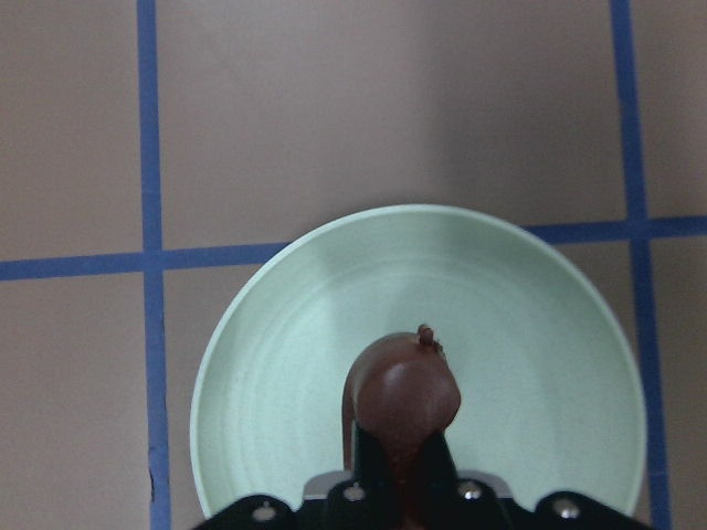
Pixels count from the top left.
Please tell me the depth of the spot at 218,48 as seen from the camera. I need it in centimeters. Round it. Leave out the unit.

26

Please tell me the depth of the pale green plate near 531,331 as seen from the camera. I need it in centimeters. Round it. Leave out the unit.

24

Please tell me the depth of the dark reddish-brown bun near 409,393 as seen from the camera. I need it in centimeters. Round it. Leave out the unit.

15

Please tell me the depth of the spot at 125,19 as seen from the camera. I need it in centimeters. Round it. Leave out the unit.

26

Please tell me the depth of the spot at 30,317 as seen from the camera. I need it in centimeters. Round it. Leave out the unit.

26

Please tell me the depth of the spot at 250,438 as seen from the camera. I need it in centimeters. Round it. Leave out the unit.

24

